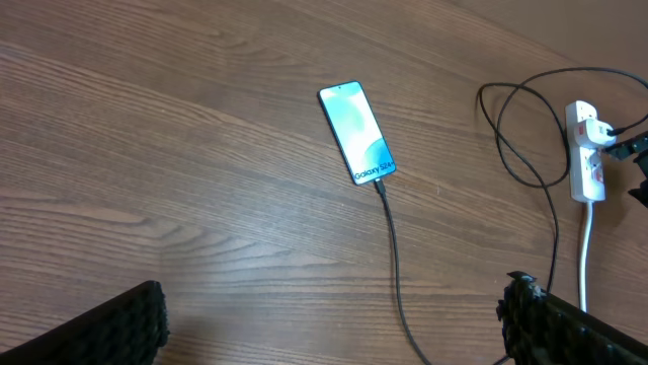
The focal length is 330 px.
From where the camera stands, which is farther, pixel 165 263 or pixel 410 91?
pixel 410 91

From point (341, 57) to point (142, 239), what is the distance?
1.289ft

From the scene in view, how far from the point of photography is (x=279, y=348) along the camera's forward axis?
1.343ft

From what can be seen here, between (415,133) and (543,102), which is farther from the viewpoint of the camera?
(543,102)

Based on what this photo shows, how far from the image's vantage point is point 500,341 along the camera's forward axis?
509 millimetres

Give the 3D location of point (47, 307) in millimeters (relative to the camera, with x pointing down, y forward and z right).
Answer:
(133, 347, -297)

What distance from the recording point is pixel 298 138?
0.478 metres

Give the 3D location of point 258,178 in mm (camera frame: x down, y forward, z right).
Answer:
(-6, 448, -90)

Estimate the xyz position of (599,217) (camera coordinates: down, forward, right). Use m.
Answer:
(0.067, 0.639, 0.540)

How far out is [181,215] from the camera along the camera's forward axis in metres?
0.408

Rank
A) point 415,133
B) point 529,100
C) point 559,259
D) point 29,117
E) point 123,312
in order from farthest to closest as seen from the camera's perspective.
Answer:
point 529,100
point 559,259
point 415,133
point 29,117
point 123,312

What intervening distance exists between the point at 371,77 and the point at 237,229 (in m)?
0.323

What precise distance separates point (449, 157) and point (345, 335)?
12.90 inches

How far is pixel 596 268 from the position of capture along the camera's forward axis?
60.7 cm

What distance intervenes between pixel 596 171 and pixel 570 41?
1.048 feet

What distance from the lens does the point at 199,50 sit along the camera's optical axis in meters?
0.461

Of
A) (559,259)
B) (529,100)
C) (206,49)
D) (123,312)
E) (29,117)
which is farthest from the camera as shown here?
(529,100)

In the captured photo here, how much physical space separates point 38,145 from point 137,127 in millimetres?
104

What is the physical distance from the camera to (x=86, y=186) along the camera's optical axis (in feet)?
1.256

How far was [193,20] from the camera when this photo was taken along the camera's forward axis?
0.469 m

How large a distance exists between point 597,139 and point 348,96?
1.588 feet

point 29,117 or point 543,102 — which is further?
point 543,102

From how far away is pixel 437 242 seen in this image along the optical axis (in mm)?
513
